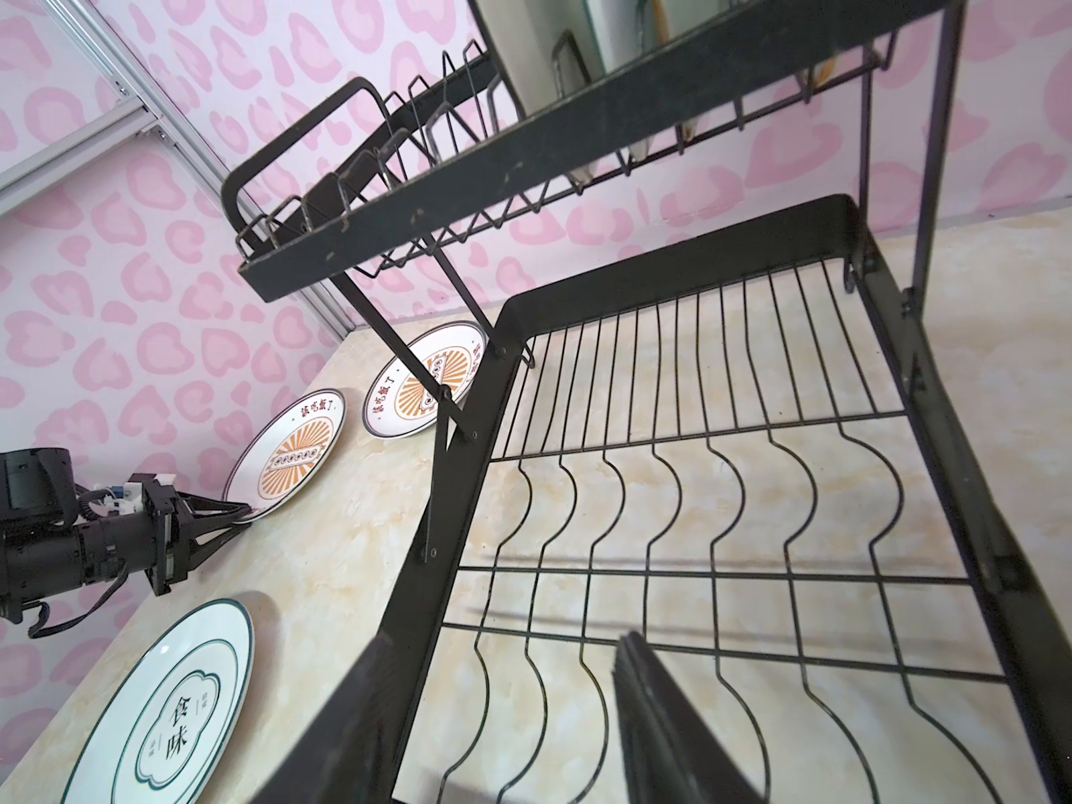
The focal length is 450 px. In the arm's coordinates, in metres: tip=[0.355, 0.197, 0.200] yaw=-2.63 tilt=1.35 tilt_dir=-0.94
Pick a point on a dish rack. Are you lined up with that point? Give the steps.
Dish rack: at (711, 403)
Going straight down, the gripper lands: below the image
Error right in the image ≈ 0.085 m
Error up in the image ≈ 0.208 m
Image right, in the arm's axes = (cos(yaw), sin(yaw)) = (cos(-2.63), sin(-2.63)) = (-0.872, -0.490)
Image up, in the arm's axes = (-sin(yaw), cos(yaw)) = (0.490, -0.872)
Move = error right × image right + error up × image up = 0.085 × (-0.872, -0.490) + 0.208 × (0.490, -0.872) = (0.028, -0.223) m
Goal = tip + move = (0.355, 0.197) + (0.028, -0.223) = (0.383, -0.026) m
Distance to move = √(0.028² + (-0.223)²) = 0.225 m
Lined up (within 0.02 m)? 0.225 ≥ 0.02, so no
